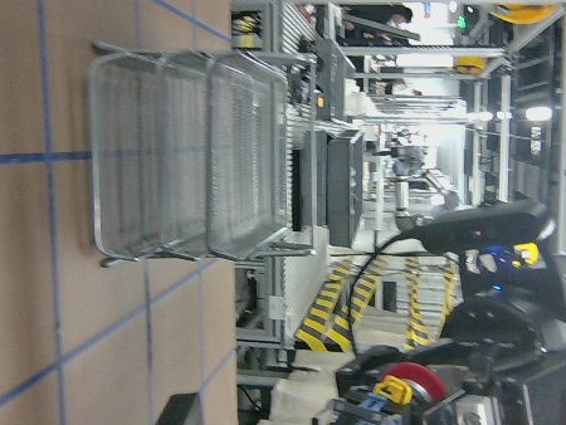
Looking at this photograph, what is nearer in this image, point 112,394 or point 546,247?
point 546,247

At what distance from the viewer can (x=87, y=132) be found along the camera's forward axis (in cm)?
59.1

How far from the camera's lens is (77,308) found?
0.597 metres

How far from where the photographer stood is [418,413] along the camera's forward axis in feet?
1.124

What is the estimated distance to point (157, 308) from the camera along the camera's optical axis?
74.3 centimetres

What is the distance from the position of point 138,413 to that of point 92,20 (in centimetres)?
44.5

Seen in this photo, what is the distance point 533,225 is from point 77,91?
16.92 inches

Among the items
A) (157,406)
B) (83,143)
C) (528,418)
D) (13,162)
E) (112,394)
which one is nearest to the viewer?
(528,418)

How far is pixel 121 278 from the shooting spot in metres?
0.664

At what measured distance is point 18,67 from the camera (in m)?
0.501

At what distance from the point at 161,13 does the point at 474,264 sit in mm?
492

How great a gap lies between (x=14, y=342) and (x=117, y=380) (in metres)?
0.168

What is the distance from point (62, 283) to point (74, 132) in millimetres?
144

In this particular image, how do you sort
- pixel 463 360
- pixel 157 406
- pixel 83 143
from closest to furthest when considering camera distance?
1. pixel 463 360
2. pixel 83 143
3. pixel 157 406

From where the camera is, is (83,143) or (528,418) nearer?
(528,418)

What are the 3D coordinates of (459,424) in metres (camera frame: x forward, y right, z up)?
(0.344, 0.105, -0.127)

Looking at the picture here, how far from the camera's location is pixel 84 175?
592 millimetres

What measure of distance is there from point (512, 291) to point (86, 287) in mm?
415

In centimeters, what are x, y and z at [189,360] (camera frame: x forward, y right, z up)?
(83.5, -13.0, -20.6)

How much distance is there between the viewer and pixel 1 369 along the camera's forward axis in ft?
1.690

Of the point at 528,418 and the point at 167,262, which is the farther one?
the point at 167,262

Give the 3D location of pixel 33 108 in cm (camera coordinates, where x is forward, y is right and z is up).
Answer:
(52.1, -21.5, 9.0)

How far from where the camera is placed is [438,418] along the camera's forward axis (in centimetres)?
34.2
